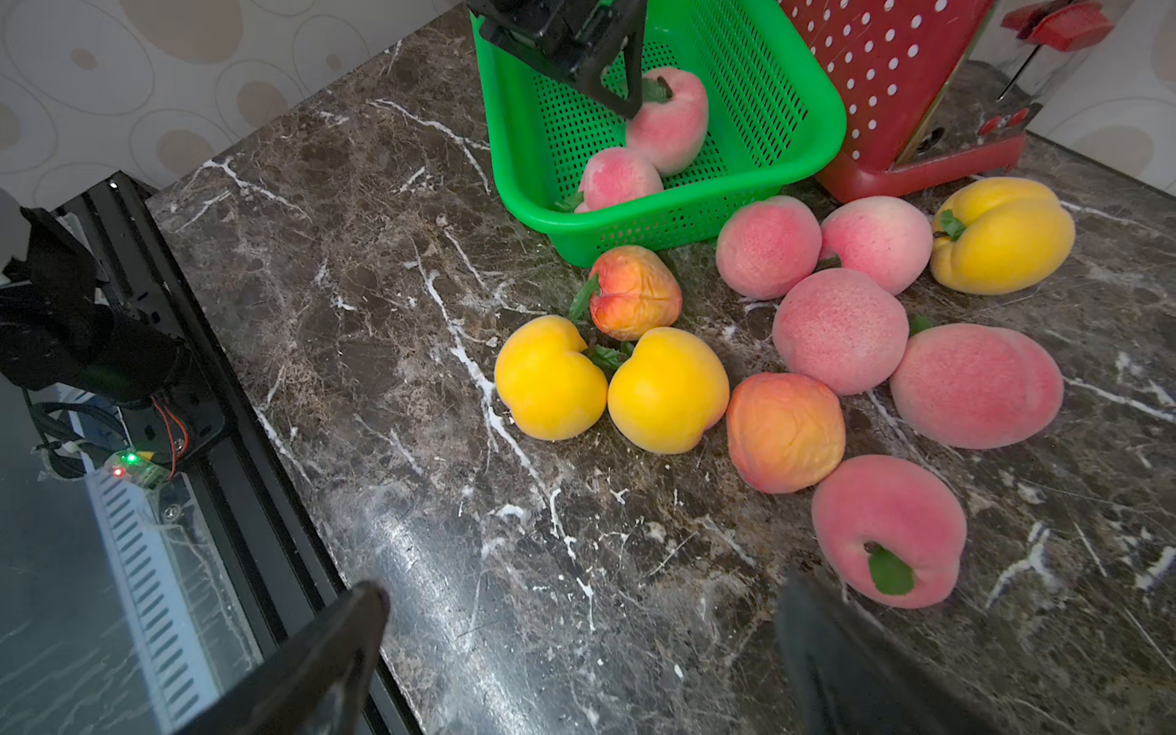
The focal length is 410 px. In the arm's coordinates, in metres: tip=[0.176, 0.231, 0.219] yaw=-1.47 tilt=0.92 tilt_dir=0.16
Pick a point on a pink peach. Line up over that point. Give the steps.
Pink peach: pixel (977, 378)
Spot straight below the gripper: (611, 588)
Gap right in the picture ≈ 0.223 m
Gap up in the picture ≈ 0.105 m
Picture right, in the arm's axes = (cos(yaw), sin(yaw)) = (cos(-1.47), sin(-1.47)) = (0.101, -0.995)
Picture up, in the arm's axes = (-sin(yaw), cos(yaw)) = (0.995, 0.101)
Move = gap right × picture right + gap up × picture up = 0.223 × (0.101, -0.995) + 0.105 × (0.995, 0.101) = (0.127, -0.211) m
Target = tip + move = (0.176, 0.231) + (0.127, -0.211) = (0.303, 0.020) m
Distance to move = √(0.127² + (-0.211)²) = 0.246 m
Lined up before moving (within 0.02 m)? 0.246 ≥ 0.02, so no
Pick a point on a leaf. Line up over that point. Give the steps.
Leaf: pixel (892, 575)
Spot straight below the gripper: (611, 588)
Gap right in the picture ≈ 0.146 m
Gap up in the picture ≈ 0.006 m
Picture right, in the arm's axes = (cos(yaw), sin(yaw)) = (cos(-1.47), sin(-1.47)) = (0.101, -0.995)
Picture up, in the arm's axes = (-sin(yaw), cos(yaw)) = (0.995, 0.101)
Move = gap right × picture right + gap up × picture up = 0.146 × (0.101, -0.995) + 0.006 × (0.995, 0.101) = (0.021, -0.145) m
Target = tip + move = (0.176, 0.231) + (0.021, -0.145) = (0.197, 0.086) m
Distance to move = √(0.021² + (-0.145)²) = 0.147 m
Lined up before moving (within 0.02 m)? 0.147 ≥ 0.02, so no
